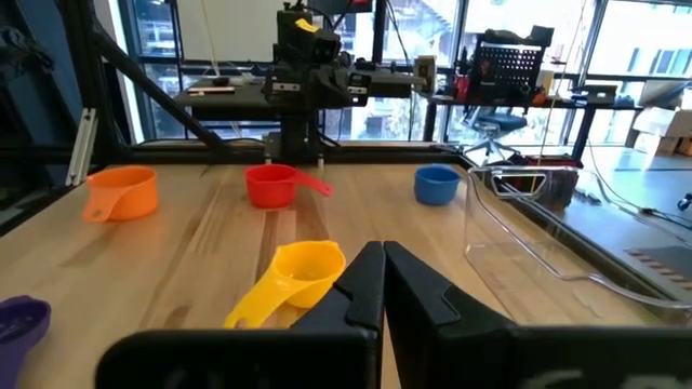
gripper aperture needed for the blue cup at (438, 178)?
2.7 inches

farther from camera: the blue cup at (438, 178) or the yellow measuring cup at (308, 263)?
the blue cup

